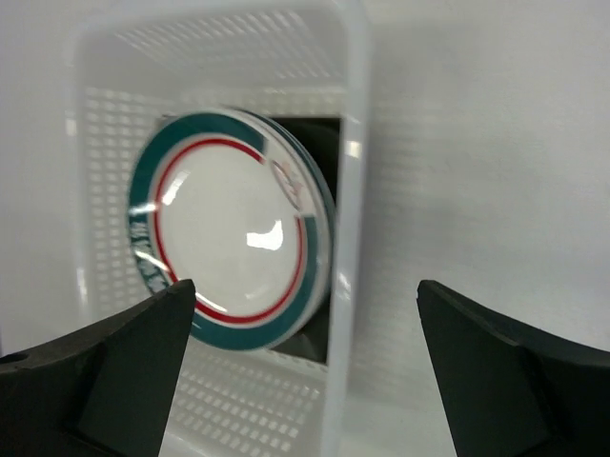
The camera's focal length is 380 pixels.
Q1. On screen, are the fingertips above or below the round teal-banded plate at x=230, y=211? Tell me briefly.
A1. In the photo, the fingertips are below the round teal-banded plate at x=230, y=211.

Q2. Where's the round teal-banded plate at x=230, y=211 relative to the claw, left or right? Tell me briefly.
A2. Easy: left.

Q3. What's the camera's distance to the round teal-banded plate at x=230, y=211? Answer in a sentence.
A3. That's 31.5 centimeters.

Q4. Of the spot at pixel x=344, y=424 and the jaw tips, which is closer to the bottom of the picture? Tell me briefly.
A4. The spot at pixel x=344, y=424 is nearer the bottom of the picture than the jaw tips.

